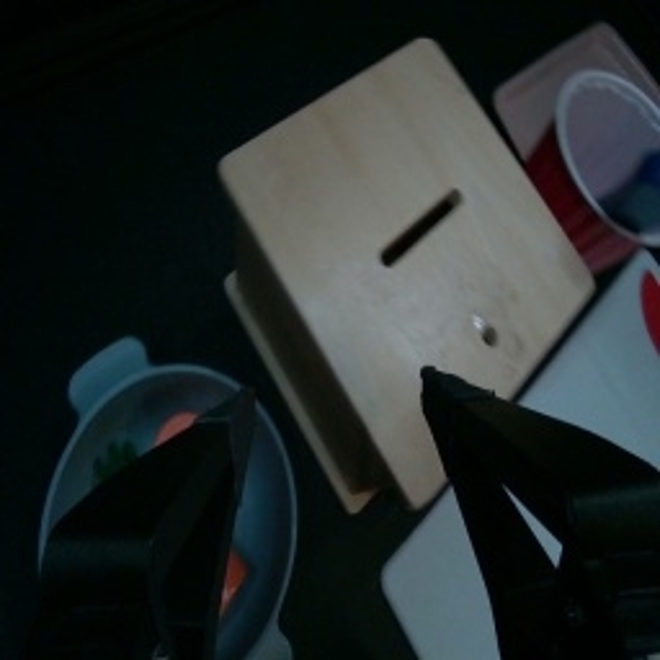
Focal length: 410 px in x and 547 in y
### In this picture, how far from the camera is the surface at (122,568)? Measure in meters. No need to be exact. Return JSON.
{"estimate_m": 0.07}

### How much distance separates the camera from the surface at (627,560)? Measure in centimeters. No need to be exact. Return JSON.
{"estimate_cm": 7}

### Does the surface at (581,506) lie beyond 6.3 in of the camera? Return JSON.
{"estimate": false}

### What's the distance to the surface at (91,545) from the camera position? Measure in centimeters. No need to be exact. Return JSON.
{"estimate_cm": 7}

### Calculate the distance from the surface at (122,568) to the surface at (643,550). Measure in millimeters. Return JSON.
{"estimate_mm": 92}

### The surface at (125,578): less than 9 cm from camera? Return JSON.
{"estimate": true}

